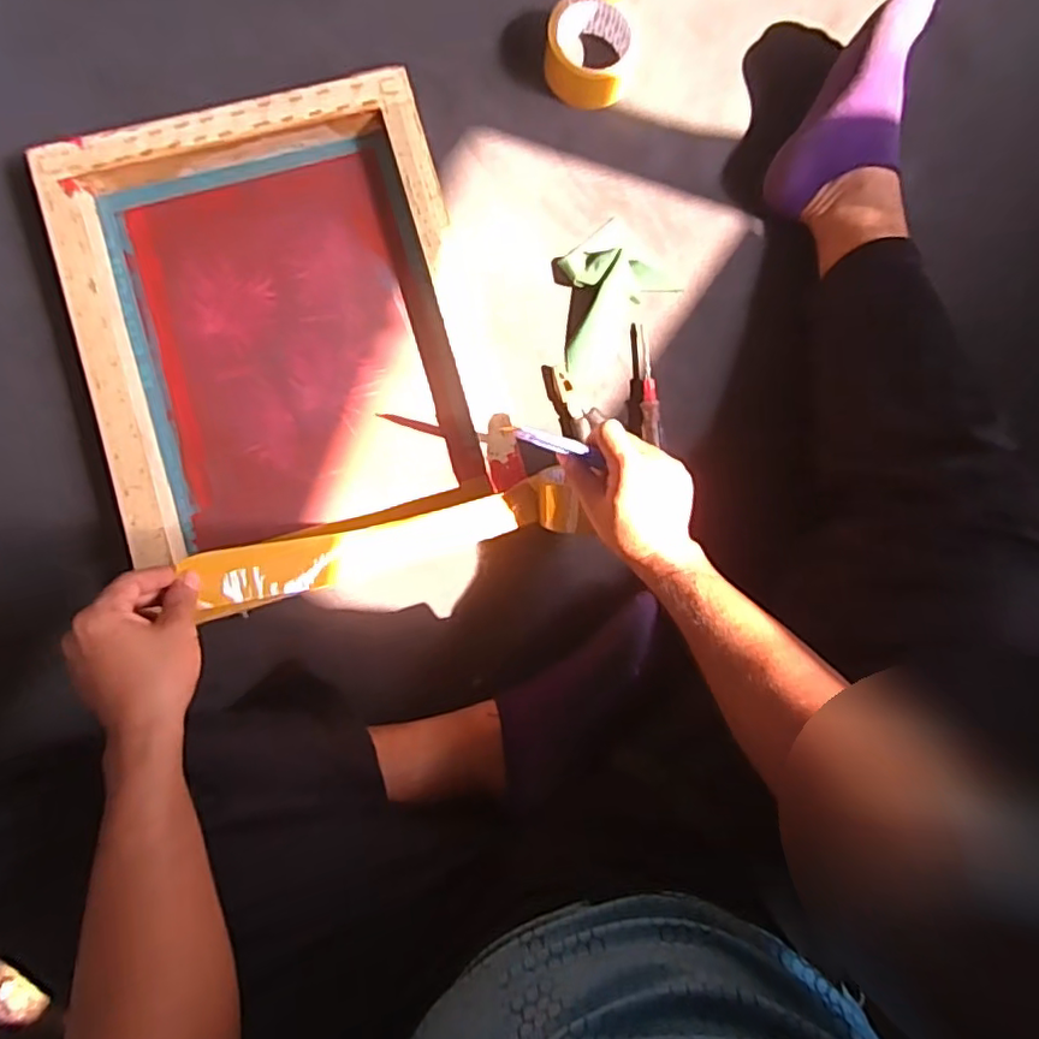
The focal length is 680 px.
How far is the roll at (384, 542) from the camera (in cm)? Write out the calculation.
Edges: (196, 589), (576, 498)
Physical span ≈ 35.5 cm
Apparent span = √((576 − 196)² + (589 − 498)²) = 391 px
Distance from the camera = focal length × physical span ÷ apparent span = 680 × 35.5 ÷ 391 = 61.7 cm
